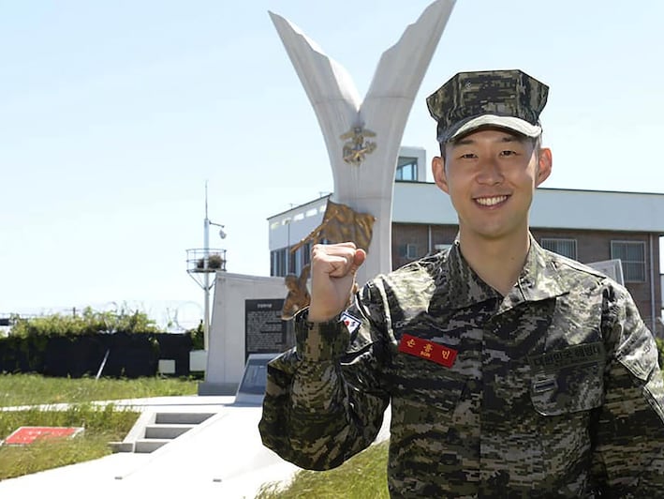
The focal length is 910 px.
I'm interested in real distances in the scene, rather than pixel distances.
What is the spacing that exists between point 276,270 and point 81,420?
73.2 feet

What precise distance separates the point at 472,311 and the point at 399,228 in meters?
27.1

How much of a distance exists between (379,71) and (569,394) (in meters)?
11.6

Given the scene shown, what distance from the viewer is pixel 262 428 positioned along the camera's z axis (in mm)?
1775

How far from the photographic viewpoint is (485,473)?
1744mm

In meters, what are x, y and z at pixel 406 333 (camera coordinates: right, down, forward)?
(0.15, 0.17, 1.86)

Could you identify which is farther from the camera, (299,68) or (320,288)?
(299,68)

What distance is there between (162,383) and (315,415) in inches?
775

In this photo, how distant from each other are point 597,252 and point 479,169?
30.1m

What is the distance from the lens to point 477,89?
1.90 m

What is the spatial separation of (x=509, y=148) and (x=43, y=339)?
81.0 feet

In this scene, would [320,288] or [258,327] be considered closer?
[320,288]

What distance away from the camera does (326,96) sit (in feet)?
42.9

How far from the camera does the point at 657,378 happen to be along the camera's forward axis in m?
1.83

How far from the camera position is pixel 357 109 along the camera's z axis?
520 inches

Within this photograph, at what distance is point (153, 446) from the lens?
10376mm

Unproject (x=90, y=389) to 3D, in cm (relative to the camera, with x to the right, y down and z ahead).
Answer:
(-463, 269, 1748)

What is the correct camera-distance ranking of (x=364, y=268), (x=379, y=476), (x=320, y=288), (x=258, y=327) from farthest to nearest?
(x=258, y=327), (x=364, y=268), (x=379, y=476), (x=320, y=288)

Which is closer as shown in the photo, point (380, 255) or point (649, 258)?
point (380, 255)

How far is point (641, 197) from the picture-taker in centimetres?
3113

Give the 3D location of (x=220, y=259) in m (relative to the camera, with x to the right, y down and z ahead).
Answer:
(-3.54, 0.31, 28.94)

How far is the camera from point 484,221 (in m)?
1.84

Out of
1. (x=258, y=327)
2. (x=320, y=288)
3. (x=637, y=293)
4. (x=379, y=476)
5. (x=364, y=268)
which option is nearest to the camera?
(x=320, y=288)
